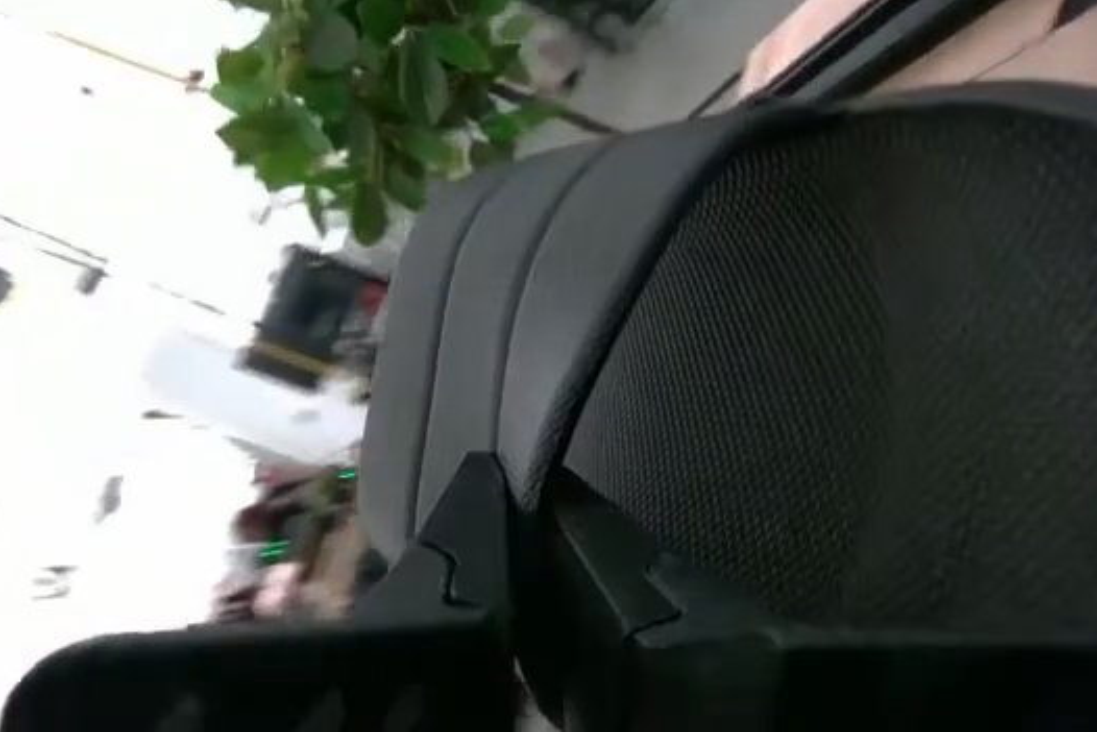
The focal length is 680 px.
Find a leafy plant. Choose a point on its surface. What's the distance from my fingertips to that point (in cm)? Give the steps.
Where the fingertips would meet: pixel (522, 481), depth ≈ 11.0 cm
Leafy plant: pixel (355, 92), depth ≈ 35.9 cm
Forward = object depth − fingertip depth = 35.9 − 11.0 = 24.9 cm
Right of the fingertips ≈ -6.6 cm
Down from the fingertips ≈ -16.3 cm
Straight-line distance = √(forward² + right² + down²) = √(24.9² + (-6.6)² + (-16.3)²) = 30.5 cm
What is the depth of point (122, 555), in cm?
330.2
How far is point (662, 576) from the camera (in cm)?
6.6
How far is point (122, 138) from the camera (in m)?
3.389
